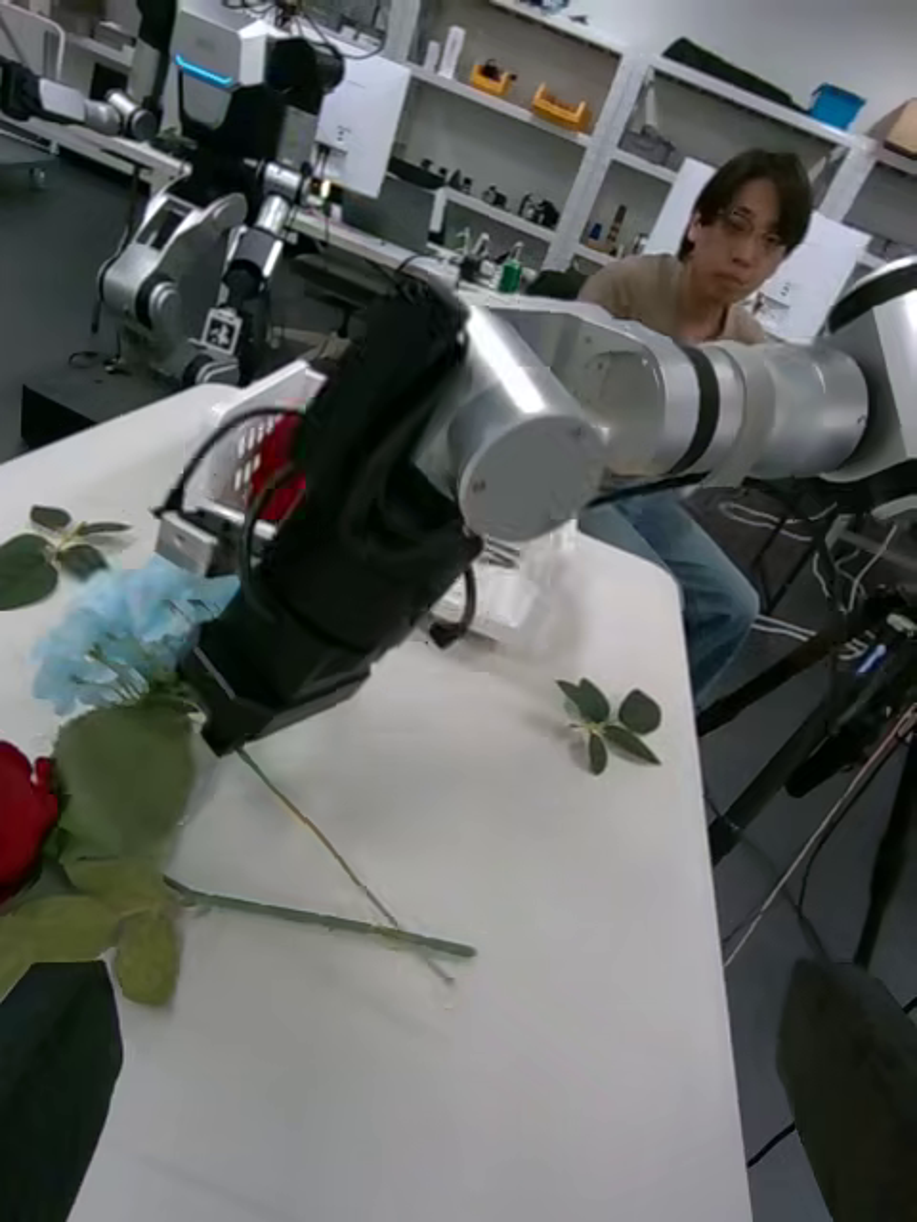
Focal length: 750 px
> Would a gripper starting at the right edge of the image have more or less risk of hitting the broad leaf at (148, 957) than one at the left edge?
Less
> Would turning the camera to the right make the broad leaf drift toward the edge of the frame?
Yes
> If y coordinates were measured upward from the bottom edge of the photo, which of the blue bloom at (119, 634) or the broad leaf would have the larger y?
The blue bloom
